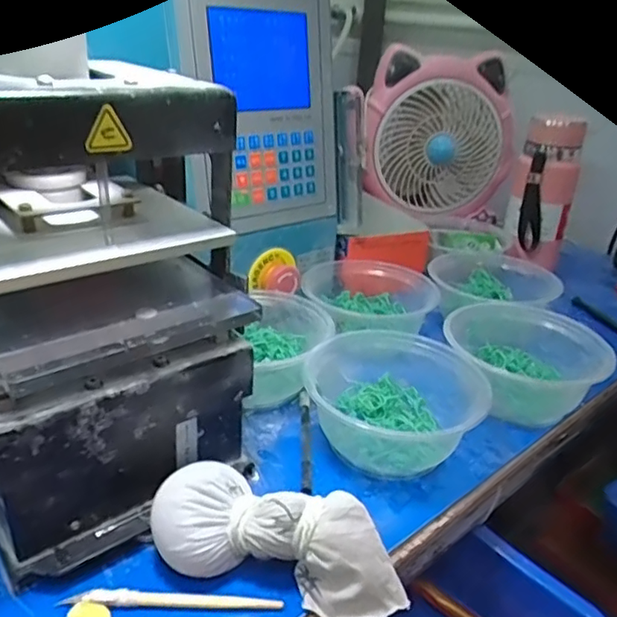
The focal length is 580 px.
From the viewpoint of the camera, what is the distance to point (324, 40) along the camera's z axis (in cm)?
53.6

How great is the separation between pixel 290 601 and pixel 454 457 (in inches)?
7.09

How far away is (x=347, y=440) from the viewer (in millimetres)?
416

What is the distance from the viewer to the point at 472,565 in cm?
48.2

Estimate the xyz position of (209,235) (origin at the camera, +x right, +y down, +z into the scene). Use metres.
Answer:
(-0.055, -0.040, 0.317)

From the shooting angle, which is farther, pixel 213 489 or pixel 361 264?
pixel 361 264

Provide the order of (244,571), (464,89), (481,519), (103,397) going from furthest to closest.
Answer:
1. (464,89)
2. (481,519)
3. (244,571)
4. (103,397)

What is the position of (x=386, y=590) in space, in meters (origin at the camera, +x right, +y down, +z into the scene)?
(0.044, 0.160, 0.325)

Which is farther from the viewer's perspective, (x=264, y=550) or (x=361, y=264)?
(x=361, y=264)

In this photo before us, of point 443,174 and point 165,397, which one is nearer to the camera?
point 165,397

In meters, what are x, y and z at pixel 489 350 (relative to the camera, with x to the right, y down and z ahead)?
(0.166, 0.039, 0.526)

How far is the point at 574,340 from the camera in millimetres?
516

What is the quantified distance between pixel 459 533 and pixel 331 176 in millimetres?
354

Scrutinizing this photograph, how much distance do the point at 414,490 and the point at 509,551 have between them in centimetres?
10.3

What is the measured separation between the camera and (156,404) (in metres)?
0.333

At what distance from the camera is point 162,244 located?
0.301 metres

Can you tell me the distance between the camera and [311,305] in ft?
1.727

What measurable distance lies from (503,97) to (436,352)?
0.477 meters

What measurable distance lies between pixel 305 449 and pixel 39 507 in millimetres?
186

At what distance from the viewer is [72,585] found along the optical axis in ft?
1.066

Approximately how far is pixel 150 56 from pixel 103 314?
204 millimetres

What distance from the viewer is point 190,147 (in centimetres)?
29.5

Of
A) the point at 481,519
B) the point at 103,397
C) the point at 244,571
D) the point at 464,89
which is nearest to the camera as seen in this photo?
the point at 103,397
